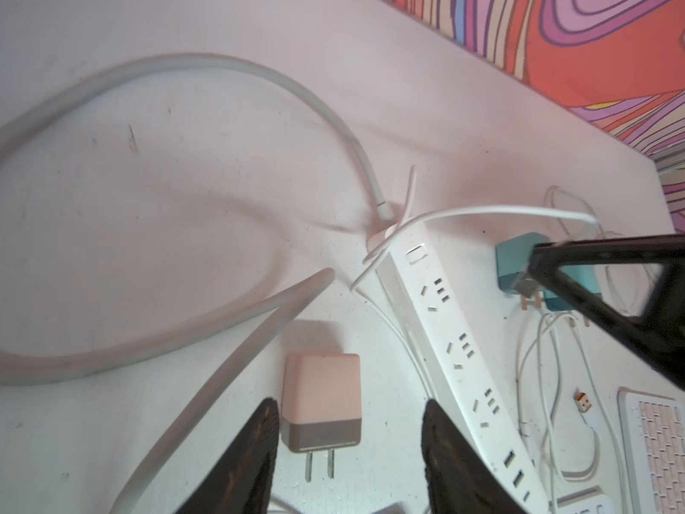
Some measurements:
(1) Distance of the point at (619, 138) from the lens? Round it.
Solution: About 54 cm from the camera.
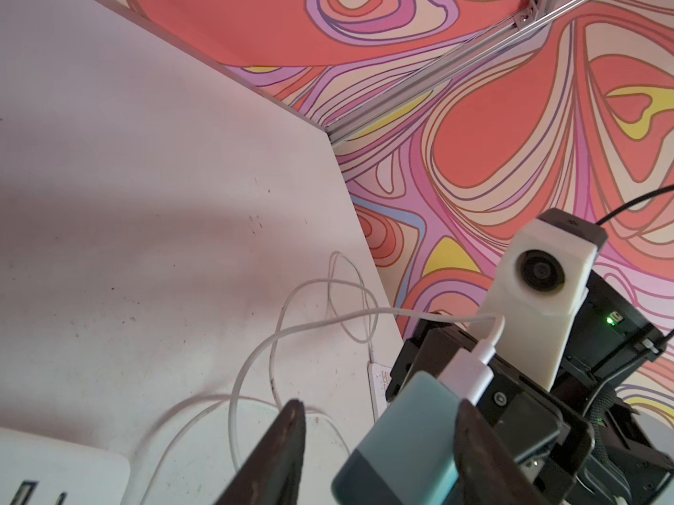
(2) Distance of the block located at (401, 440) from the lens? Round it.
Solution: About 10 cm from the camera.
